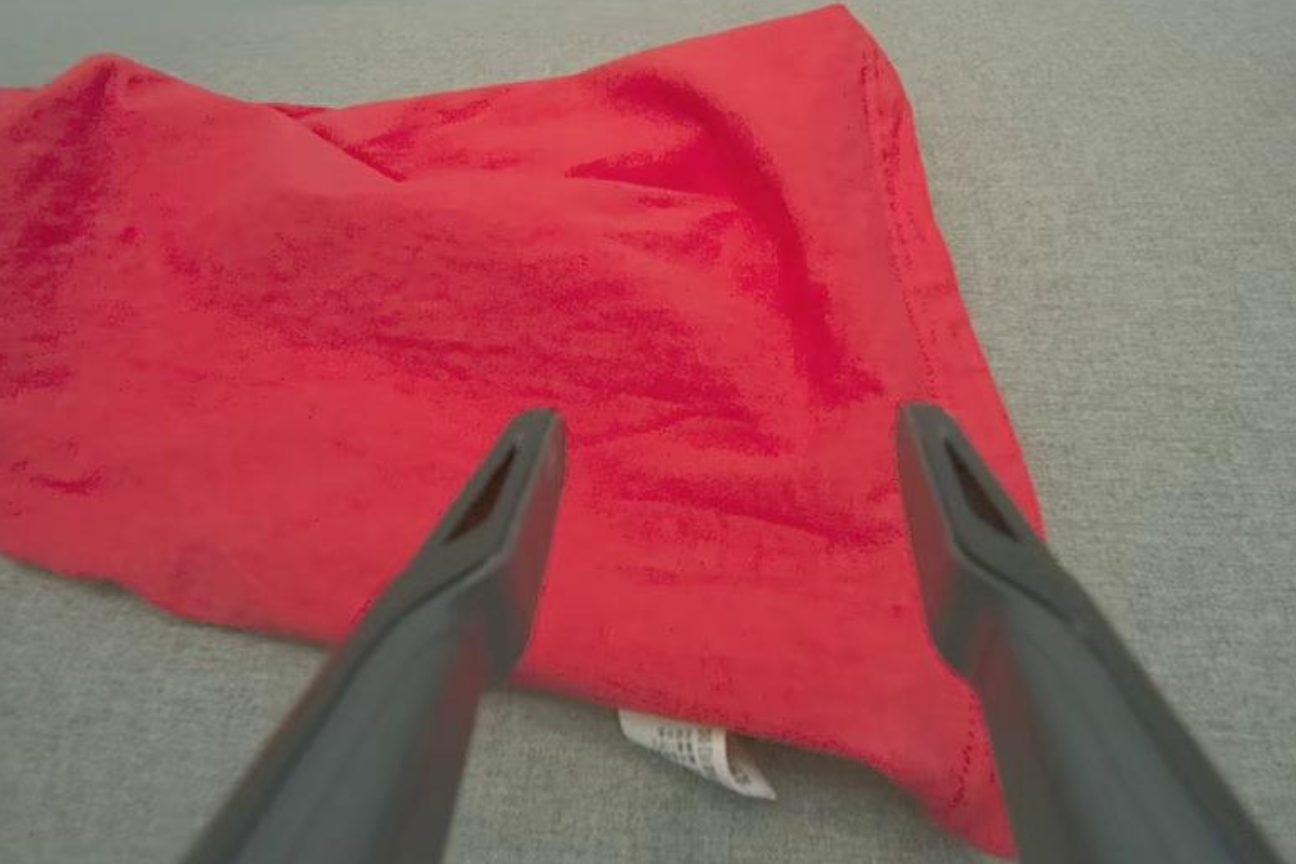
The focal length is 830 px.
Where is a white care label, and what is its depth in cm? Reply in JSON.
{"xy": [703, 748], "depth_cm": 15.4}
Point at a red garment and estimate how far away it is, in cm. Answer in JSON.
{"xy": [171, 319], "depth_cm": 25.2}
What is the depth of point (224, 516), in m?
0.197
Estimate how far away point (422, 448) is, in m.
0.210
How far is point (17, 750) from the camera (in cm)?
18.5
